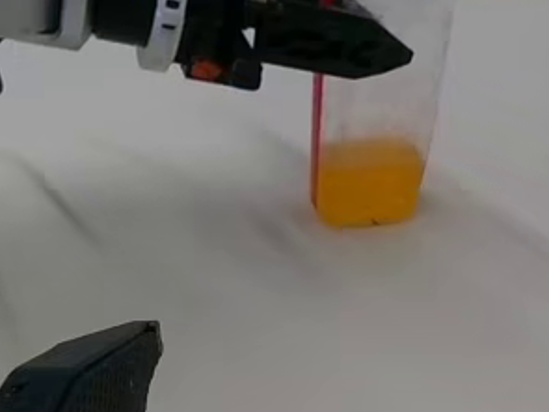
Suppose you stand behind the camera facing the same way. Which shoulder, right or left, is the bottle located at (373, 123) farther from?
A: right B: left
B
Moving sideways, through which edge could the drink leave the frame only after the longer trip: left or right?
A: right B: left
B
